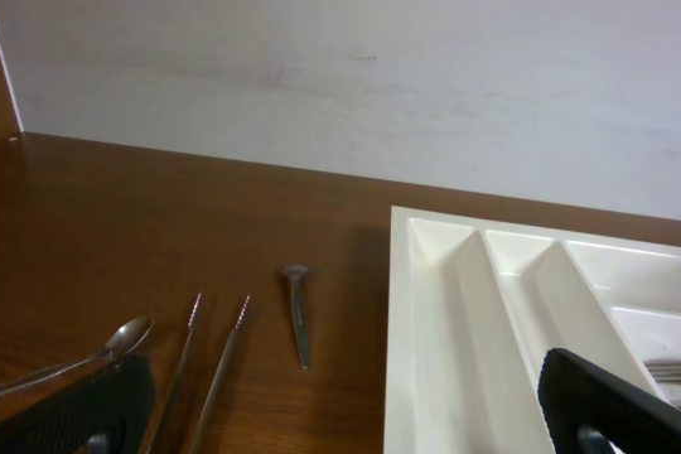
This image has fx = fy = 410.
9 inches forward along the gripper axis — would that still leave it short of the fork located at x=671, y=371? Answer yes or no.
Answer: No.
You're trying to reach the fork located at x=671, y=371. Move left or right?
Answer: Right.
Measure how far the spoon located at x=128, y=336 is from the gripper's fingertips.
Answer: Approx. 272 millimeters.
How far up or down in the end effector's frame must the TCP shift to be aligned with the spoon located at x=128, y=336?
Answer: Down 135 millimeters.
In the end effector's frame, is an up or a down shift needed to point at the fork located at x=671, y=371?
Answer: Down.
